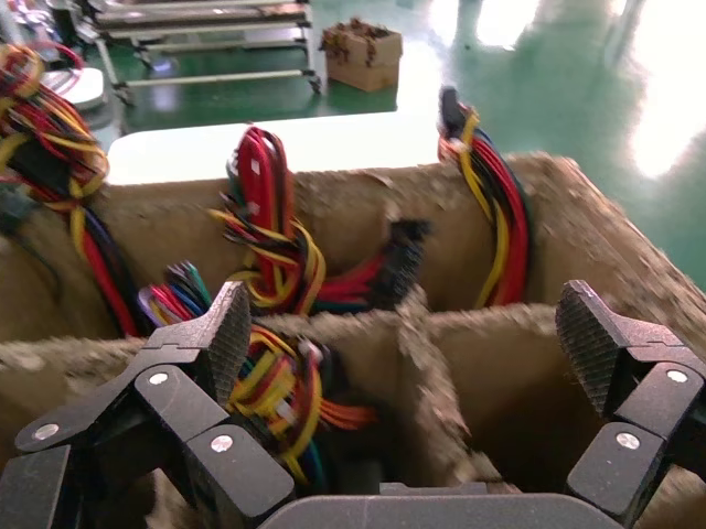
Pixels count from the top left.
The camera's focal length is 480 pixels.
So how far away from us is the spot at pixel (x=666, y=216) in this picture? Answer in feet. Answer in a sentence.

The spot at pixel (x=666, y=216) sits 6.4 feet from the camera.

From the spot at pixel (x=493, y=86), how far is the spot at pixel (x=559, y=50)? Answer in feet. Answer in a sentence.

Measured point to point, the spot at pixel (x=493, y=86) and the spot at pixel (x=559, y=50) are 2.9 feet apart.

What's the spatial distance between the spot at pixel (x=662, y=377) and the spot at pixel (x=296, y=331)? Answer in feet. Answer in a sentence.

The distance of the spot at pixel (x=662, y=377) from the spot at pixel (x=296, y=331) is about 0.4 feet.

What's the distance to the spot at pixel (x=559, y=50) from the camera position? Answer in feet. Answer in a sentence.

From where the picture was taken, the spot at pixel (x=559, y=50) is about 11.1 feet away.

